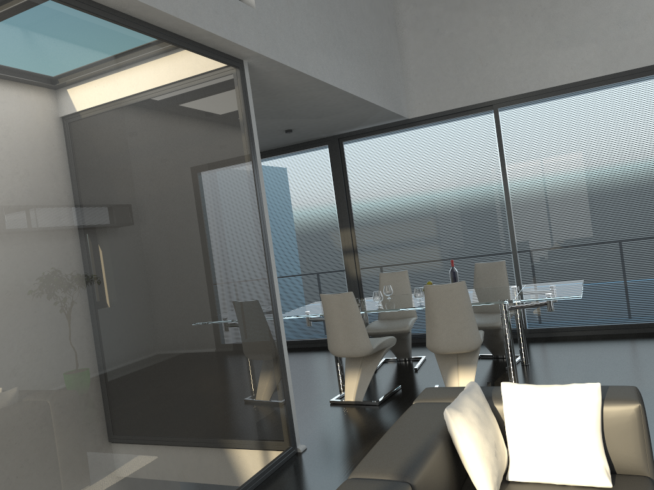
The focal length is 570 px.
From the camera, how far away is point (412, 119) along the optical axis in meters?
6.75

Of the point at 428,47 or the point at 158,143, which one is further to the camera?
the point at 428,47

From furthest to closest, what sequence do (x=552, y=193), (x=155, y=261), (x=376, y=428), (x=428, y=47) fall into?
(x=428, y=47), (x=552, y=193), (x=376, y=428), (x=155, y=261)

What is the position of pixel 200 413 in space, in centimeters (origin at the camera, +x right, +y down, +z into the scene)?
(-68, 90, 304)

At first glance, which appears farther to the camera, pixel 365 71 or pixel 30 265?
pixel 365 71

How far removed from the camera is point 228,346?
333 cm

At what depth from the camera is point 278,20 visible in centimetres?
404

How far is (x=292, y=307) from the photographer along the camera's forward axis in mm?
7639

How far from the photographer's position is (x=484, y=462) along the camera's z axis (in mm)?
2075

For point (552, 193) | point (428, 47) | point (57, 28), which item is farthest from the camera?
point (428, 47)

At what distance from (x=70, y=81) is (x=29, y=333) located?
1.12 metres

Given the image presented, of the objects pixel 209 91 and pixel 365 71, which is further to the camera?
pixel 365 71

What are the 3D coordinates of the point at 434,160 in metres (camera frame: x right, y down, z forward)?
(1.27, -1.00, 6.70)

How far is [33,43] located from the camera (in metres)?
2.37

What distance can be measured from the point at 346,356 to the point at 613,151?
357cm

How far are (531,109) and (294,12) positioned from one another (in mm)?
3128

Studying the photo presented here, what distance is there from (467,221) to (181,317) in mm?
4380

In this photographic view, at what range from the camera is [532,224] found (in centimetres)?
627

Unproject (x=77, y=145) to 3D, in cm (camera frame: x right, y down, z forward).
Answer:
(-111, -44, 251)

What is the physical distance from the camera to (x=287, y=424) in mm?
3808

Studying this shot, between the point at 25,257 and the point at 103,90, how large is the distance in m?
0.92

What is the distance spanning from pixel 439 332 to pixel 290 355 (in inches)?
125

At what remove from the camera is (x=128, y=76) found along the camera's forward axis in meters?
2.85
